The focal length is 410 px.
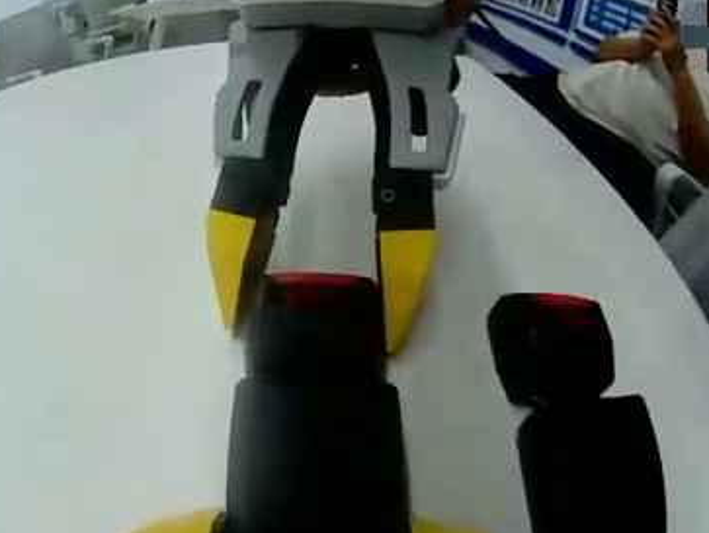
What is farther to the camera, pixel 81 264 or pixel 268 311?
pixel 81 264

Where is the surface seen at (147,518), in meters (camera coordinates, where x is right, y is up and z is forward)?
(-0.067, -0.081, 0.104)

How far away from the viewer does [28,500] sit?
0.096 meters

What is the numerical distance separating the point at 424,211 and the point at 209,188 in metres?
0.153

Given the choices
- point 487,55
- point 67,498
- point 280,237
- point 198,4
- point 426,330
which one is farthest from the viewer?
point 487,55

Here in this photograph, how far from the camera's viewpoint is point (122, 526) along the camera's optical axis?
0.100m

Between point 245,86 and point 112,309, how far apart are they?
0.116m

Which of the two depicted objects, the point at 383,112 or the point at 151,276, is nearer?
the point at 383,112

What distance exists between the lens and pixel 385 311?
15.5 cm

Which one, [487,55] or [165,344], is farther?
[487,55]

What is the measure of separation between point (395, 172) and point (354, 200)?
99 millimetres

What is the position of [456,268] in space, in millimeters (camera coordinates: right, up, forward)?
(53, 0, 212)

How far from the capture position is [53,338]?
0.495 ft

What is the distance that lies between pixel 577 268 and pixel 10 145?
0.515 metres

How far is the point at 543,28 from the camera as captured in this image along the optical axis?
79.55 inches

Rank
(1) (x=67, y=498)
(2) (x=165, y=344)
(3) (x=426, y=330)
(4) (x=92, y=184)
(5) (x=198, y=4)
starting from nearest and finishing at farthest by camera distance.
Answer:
(1) (x=67, y=498) < (2) (x=165, y=344) < (3) (x=426, y=330) < (4) (x=92, y=184) < (5) (x=198, y=4)

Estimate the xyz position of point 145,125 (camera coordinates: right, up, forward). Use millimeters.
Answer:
(-181, 133, 323)

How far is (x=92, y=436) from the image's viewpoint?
121mm

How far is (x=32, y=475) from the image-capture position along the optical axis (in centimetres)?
10.3

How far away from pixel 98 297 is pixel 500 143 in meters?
0.339

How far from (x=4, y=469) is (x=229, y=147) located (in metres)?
0.159

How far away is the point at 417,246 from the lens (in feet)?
0.498

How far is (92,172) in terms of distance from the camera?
0.260 metres
